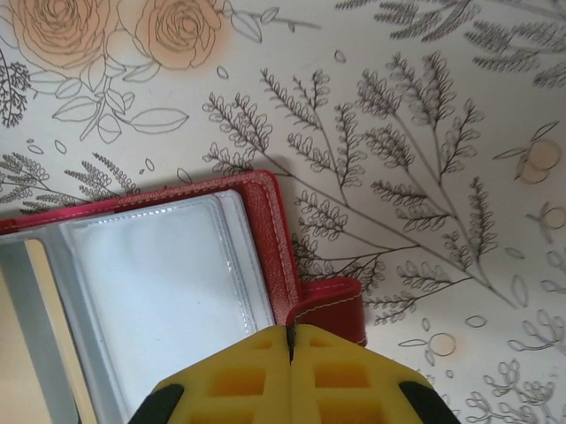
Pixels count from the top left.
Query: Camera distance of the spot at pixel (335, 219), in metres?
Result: Roughly 0.12 m from the viewpoint.
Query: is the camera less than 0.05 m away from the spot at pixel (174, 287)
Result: nope
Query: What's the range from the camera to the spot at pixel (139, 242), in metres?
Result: Around 0.12 m.
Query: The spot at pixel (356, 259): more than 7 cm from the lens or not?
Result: yep
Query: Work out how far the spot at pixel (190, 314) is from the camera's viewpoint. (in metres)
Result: It's 0.12 m away.
